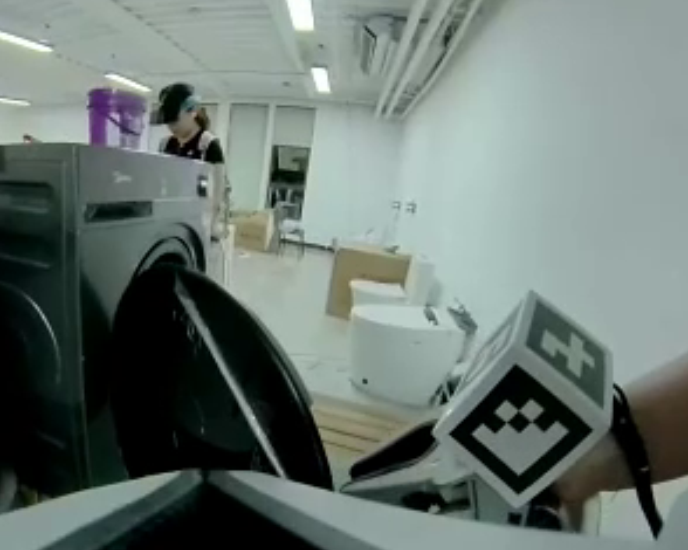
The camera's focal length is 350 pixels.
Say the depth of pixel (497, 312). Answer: Depth: 74.1 in.
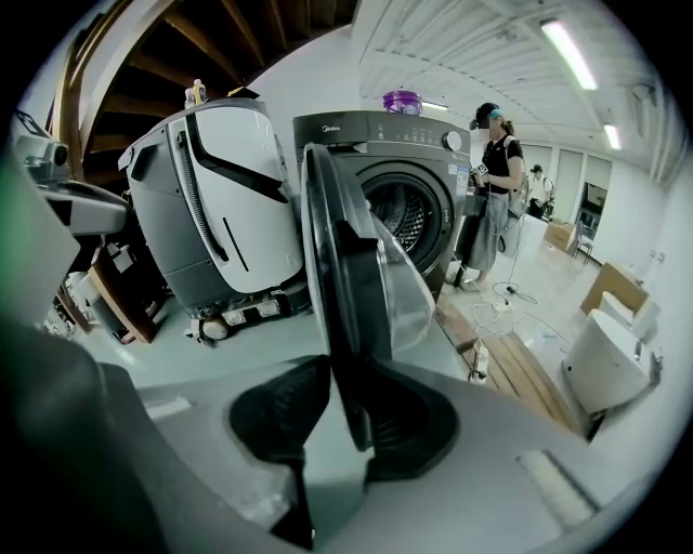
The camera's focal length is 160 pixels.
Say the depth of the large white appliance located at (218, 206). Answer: Depth: 18.6 in.
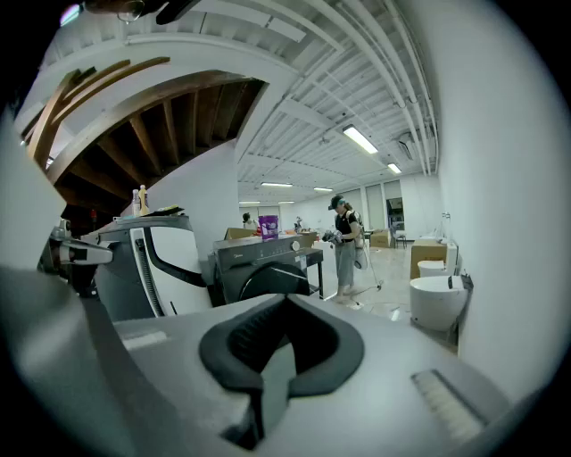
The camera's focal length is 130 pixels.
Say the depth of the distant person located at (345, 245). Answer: Depth: 70.7 in.
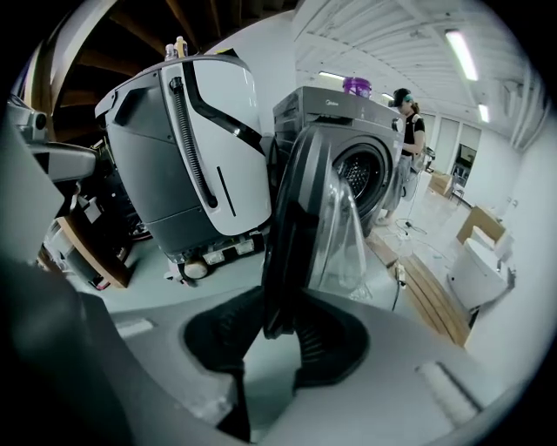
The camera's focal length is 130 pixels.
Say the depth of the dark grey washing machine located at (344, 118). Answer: Depth: 14.5 in.
